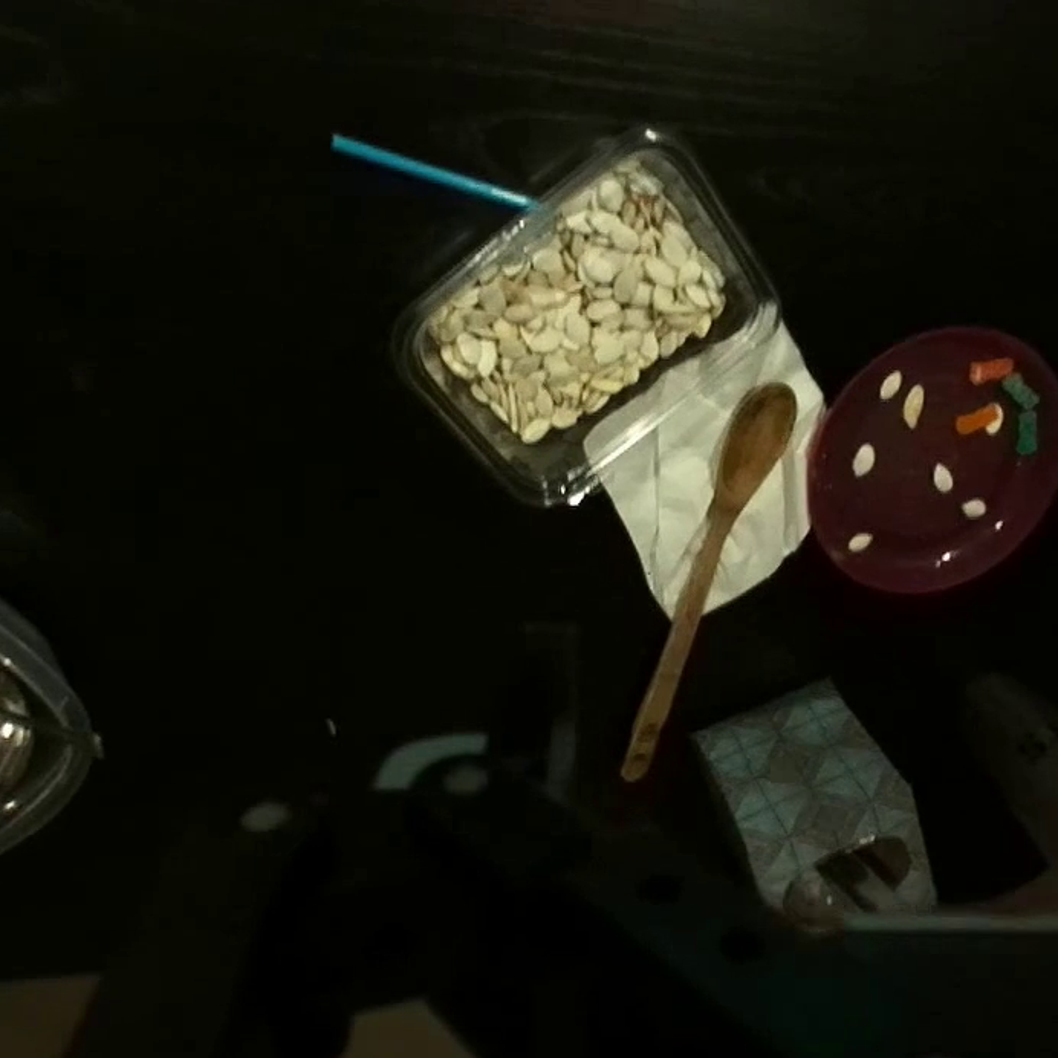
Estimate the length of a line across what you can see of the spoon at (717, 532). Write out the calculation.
Physical span ≈ 26.3 cm
Endpoints: (630, 737), (781, 383)
Span in the image = √((781 - 630)² + (737 - 383)²) = 385 px
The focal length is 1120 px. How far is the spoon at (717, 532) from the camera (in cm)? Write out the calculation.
Distance = focal length · physical span / span in the image = 1120 · 26.3 / 385 = 76.5 cm
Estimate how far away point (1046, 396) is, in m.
0.753
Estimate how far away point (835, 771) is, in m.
0.754
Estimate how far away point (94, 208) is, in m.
0.558
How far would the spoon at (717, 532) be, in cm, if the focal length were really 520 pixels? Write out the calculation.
Distance = focal length · physical span / span in the image = 520 · 26.3 / 385 = 35.5 cm
